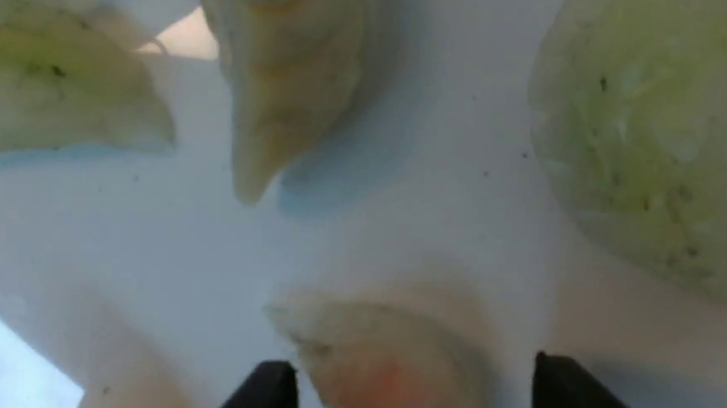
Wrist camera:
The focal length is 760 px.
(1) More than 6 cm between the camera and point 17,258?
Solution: yes
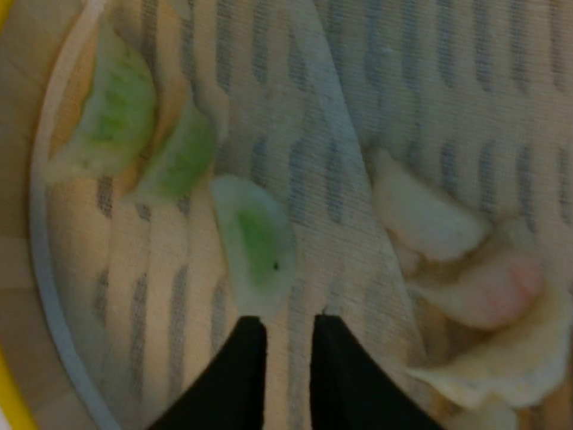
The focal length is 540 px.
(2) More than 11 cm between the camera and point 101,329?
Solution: yes
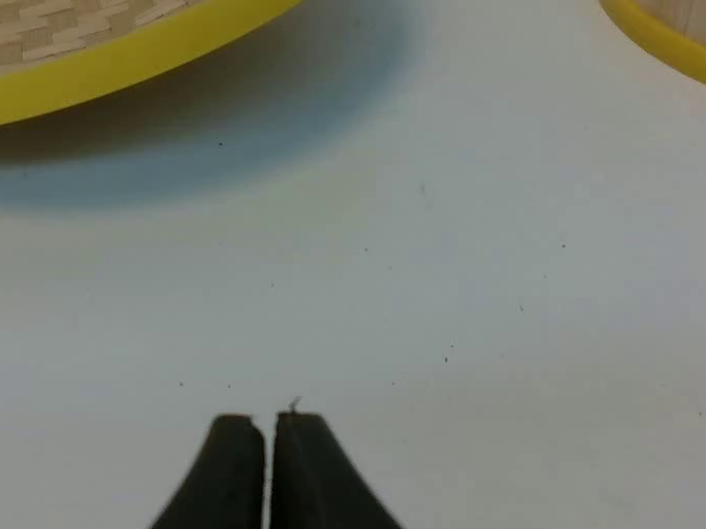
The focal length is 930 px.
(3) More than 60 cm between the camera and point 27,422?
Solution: no
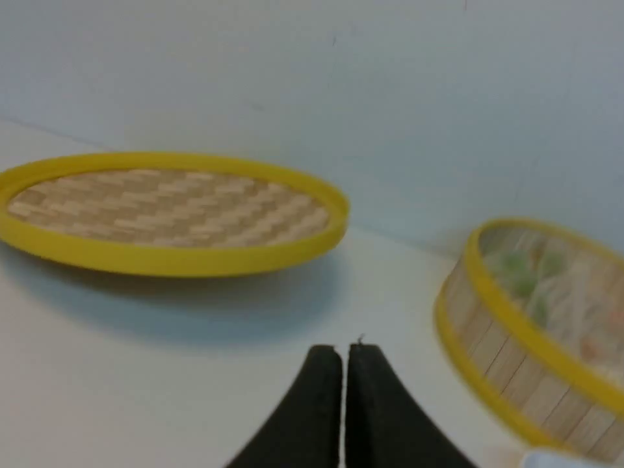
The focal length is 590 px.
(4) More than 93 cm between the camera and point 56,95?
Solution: no
